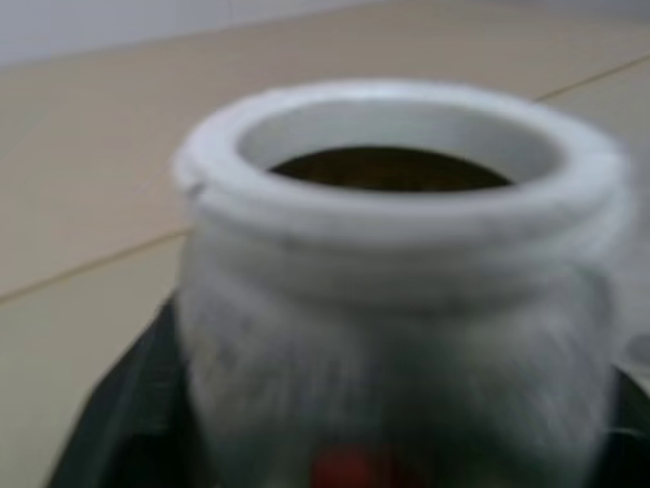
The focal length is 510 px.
Prompt: Could you estimate how far the spot at (421,260) is from the camera? Reply in plain English.
Response: The spot at (421,260) sits about 5.8 cm away.

Prompt: From where this photo was taken, how far away is the spot at (356,286)? Reply in plain English.
Response: Roughly 5.8 cm from the viewpoint.

Prompt: Estimate depth: the spot at (412,179). Reply in plain English.
Response: Estimated at 6.9 cm.

Prompt: How far away from the viewer does the spot at (387,277) sit? Reply in plain English.
Response: 5.8 cm from the camera.

Prompt: How far back from the lens is the spot at (341,166)? Reply in plain English.
Response: The depth is 6.9 cm.

Prompt: Estimate how far from the lens the spot at (558,148) is. Reply in plain English.
Response: Estimated at 6.4 cm.

Prompt: what depth is the spot at (205,410) at
Reply in plain English.
Response: About 6.1 cm.

